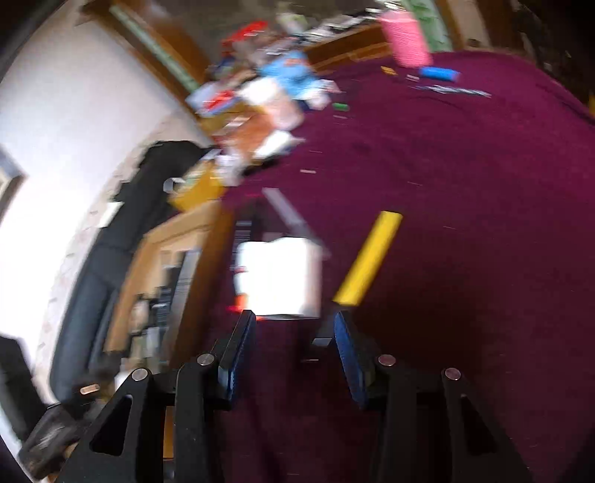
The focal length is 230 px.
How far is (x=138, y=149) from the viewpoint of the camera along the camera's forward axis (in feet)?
3.887

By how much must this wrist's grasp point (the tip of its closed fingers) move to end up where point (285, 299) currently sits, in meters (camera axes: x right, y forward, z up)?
(-0.007, 0.024, 0.007)

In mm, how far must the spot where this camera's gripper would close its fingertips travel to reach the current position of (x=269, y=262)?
61

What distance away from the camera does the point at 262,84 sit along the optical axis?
32.4cm

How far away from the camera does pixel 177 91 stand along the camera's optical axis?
1.149 metres

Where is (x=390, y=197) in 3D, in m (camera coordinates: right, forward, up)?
(0.087, 0.188, 0.053)

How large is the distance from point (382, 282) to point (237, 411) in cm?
15.3

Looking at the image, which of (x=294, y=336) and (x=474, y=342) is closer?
(x=474, y=342)

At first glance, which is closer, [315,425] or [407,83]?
[315,425]

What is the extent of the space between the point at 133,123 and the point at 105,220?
78.0 cm

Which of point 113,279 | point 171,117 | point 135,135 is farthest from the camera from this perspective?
point 171,117

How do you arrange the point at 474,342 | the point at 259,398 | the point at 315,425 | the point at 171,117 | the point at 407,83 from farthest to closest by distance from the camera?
the point at 171,117, the point at 407,83, the point at 259,398, the point at 315,425, the point at 474,342

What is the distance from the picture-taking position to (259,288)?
174 millimetres

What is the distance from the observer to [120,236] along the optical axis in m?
0.940

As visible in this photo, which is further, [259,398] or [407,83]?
[407,83]

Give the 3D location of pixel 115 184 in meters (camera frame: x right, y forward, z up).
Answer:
(-1.137, 1.073, 0.459)

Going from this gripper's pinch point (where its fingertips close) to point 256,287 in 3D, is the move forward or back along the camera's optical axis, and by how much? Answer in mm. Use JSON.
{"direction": "forward", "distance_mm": 48}

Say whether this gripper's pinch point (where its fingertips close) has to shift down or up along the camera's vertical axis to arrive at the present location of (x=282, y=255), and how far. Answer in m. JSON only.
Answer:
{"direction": "up", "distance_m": 0.037}

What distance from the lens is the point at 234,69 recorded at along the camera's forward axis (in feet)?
3.158

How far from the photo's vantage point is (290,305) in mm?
150

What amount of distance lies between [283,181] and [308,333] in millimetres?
203

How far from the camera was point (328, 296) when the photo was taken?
17.0 cm

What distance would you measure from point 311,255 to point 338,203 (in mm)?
79

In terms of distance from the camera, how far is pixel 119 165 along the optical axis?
108.7 centimetres

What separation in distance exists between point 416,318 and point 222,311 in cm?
17.6

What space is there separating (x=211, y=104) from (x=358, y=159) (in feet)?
0.845

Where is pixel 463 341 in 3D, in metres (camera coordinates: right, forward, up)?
(0.102, 0.103, -0.052)
